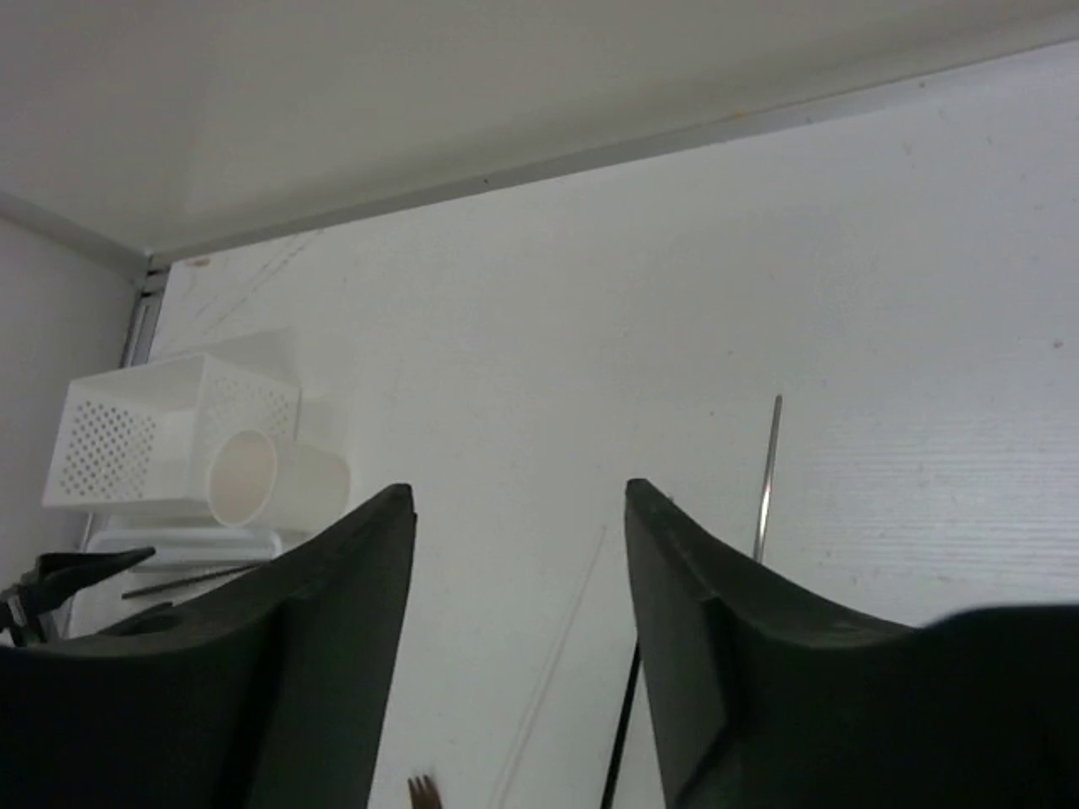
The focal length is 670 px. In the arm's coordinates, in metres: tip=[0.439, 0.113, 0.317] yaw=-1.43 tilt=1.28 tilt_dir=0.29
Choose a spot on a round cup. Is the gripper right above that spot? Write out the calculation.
Round cup: at (279, 492)
Spot straight below the gripper: (763, 598)
Error right in the picture ≈ -0.321 m
Error up in the picture ≈ 0.087 m
Picture right, in the arm's axes = (cos(yaw), sin(yaw)) = (cos(-1.43), sin(-1.43)) = (0.140, -0.990)
Picture up, in the arm's axes = (-sin(yaw), cos(yaw)) = (0.990, 0.140)
Move = error right × picture right + error up × picture up = -0.321 × (0.140, -0.990) + 0.087 × (0.990, 0.140) = (0.041, 0.330) m
Target = tip + move = (0.439, 0.113) + (0.041, 0.330) = (0.480, 0.443) m
Length of the move = √(0.041² + 0.330²) = 0.333 m
Lined up (within 0.02 m)? 0.333 ≥ 0.02, so no
